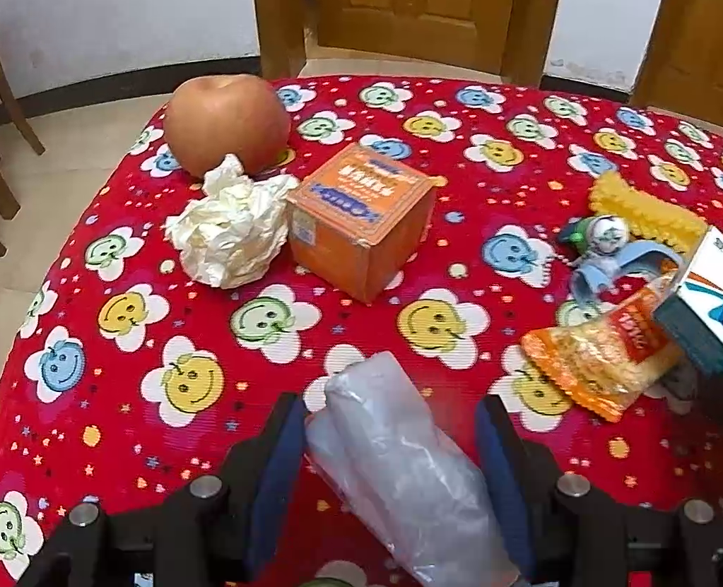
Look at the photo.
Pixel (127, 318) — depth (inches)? Depth: 7.4 in.
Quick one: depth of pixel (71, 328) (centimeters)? About 18.3 cm.
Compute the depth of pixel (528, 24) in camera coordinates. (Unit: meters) Depth: 1.127 m.
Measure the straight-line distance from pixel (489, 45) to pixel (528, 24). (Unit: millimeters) roughly 259 mm
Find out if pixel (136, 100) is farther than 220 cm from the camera nope
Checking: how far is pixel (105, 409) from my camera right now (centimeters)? It's 16.0 cm away.
